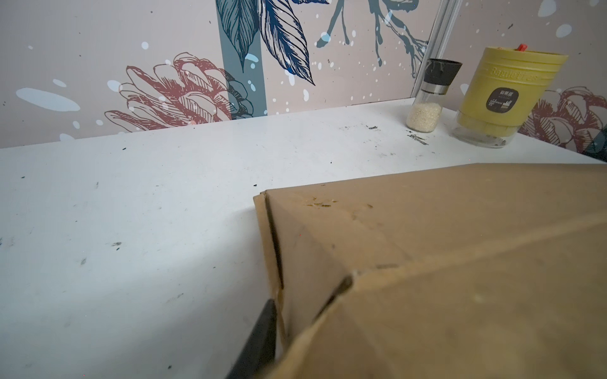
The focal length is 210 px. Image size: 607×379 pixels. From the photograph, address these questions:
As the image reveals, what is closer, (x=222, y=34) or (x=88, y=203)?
(x=88, y=203)

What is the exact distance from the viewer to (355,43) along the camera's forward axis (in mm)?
568

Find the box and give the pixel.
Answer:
(460, 262)

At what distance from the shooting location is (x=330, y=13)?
50.1 cm

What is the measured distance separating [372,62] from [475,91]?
29.8cm

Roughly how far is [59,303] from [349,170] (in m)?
0.32

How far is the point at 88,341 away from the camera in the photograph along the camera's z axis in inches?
5.48

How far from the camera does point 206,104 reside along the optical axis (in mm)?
455

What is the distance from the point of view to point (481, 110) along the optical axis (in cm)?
40.7

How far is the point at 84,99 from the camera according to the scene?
0.36m

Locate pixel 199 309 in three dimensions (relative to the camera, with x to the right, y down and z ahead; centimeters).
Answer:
(-7.7, 8.7, 15.9)

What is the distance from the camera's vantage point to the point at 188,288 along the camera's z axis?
0.560ft

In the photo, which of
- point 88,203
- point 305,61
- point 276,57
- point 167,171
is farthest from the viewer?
point 305,61

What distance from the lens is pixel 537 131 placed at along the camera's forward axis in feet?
1.77

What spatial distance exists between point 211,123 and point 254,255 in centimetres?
32.4

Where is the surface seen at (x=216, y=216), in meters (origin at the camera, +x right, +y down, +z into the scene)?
(-0.094, 0.032, 0.233)

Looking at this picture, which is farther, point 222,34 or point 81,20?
point 222,34

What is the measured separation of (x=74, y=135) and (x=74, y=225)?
26.4cm
